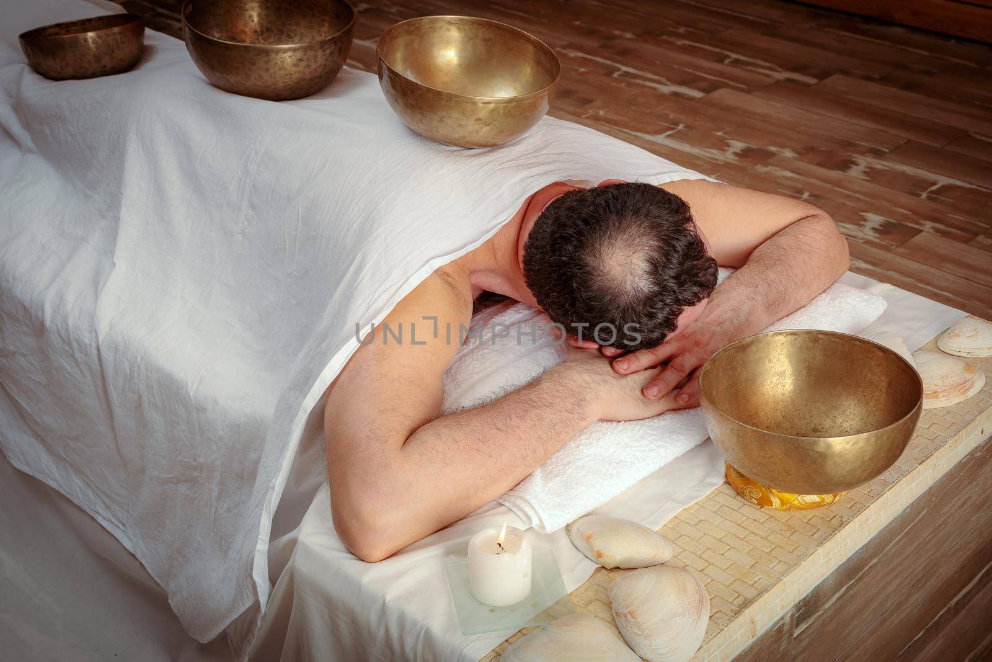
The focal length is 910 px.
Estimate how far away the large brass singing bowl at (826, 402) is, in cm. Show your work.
Edge pixels: (701, 408), (922, 408)
Actual size ≈ 28.2 cm
Size in pixels = 922 - 701 = 221 px
Depth = focal length * actual size / size in pixels = 910 * 28.2 / 221 = 116.1 cm
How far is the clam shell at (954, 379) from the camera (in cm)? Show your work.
Edge pixels: (921, 379), (985, 379)
Actual size ≈ 8.8 cm
Size in pixels = 985 - 921 = 64 px
Depth = focal length * actual size / size in pixels = 910 * 8.8 / 64 = 125.1 cm
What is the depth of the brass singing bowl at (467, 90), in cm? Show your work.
Edge pixels: (377, 73), (560, 73)
Actual size ≈ 34.4 cm
Size in pixels = 560 - 377 = 183 px
Depth = focal length * actual size / size in pixels = 910 * 34.4 / 183 = 171.1 cm
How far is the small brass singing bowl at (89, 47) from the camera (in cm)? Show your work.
Edge pixels: (22, 52), (144, 33)
Actual size ≈ 24.9 cm
Size in pixels = sqrt((144 - 22)^2 + (52 - 33)^2) = 123 px
Depth = focal length * actual size / size in pixels = 910 * 24.9 / 123 = 184.2 cm
